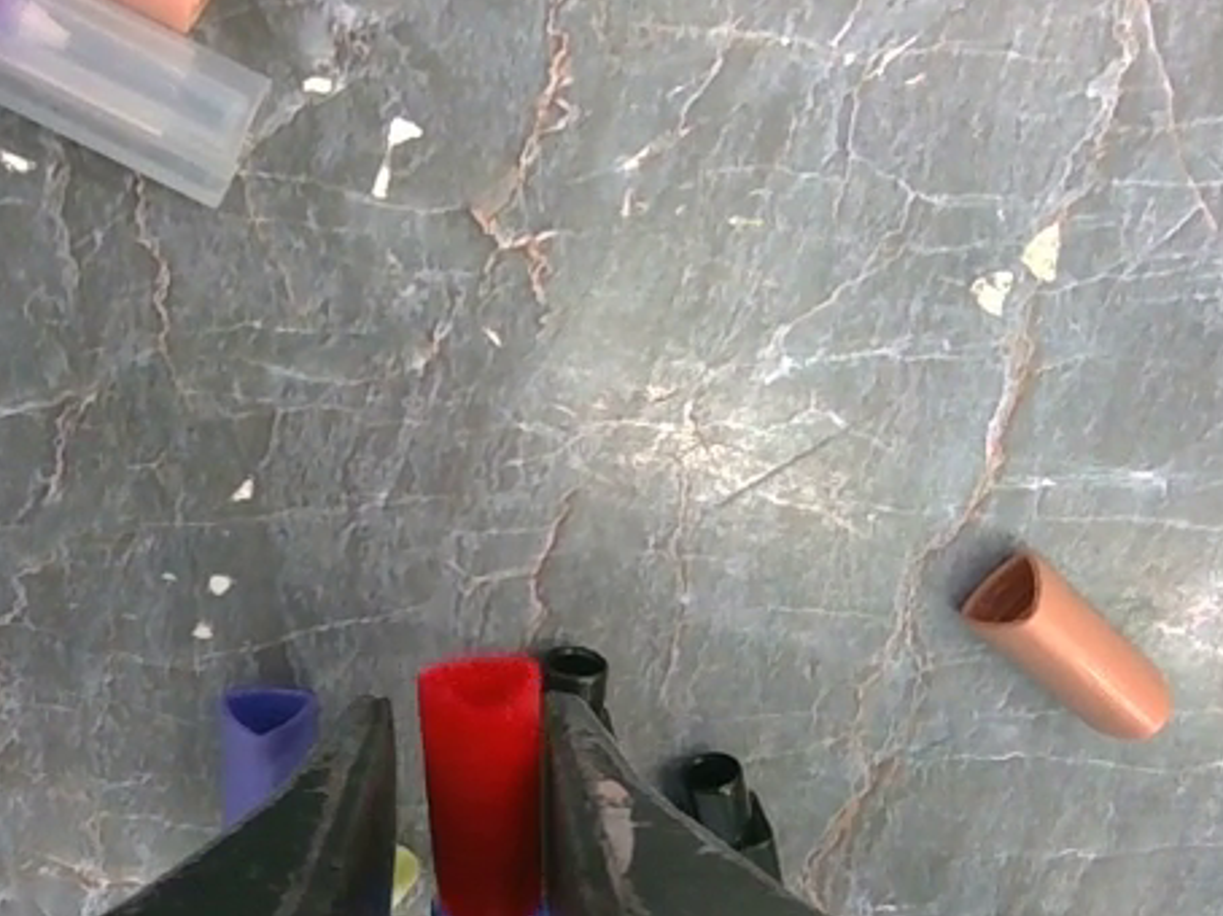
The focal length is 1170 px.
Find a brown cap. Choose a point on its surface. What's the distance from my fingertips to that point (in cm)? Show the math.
Where the fingertips would meet: at (466, 720), depth ≈ 14.9 cm
Brown cap: at (1030, 612), depth ≈ 15.0 cm
Ahead = object depth - fingertip depth = 15.0 - 14.9 = 0.1 cm
Right of the fingertips ≈ 7.3 cm
Down from the fingertips ≈ -1.4 cm
Distance = sqrt(ahead^2 + right^2 + down^2) = sqrt(0.1^2 + 7.3^2 + (-1.4)^2) = 7.4 cm
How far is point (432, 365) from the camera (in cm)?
14.2
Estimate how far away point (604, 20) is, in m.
0.127
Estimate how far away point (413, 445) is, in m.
0.146
